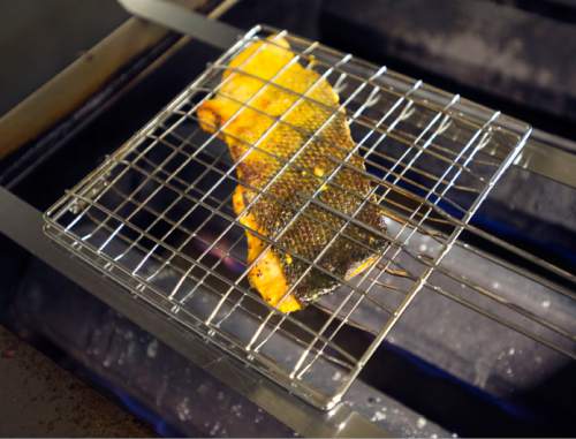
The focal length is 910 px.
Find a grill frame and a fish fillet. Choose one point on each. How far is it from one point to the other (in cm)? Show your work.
Grill frame: at (150, 296), depth ≈ 51.0 cm
Fish fillet: at (294, 176), depth ≈ 55.0 cm
Difference in the image plane ≈ 10.7 cm
Depth difference = 55.0 - 51.0 = 4.0 cm
Total distance = √(difference in the image plane² + depth difference²) = √(10.7² + 4.0²) = 11.4 cm
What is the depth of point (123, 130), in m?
0.75
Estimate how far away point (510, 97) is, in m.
0.73
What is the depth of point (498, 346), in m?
0.61
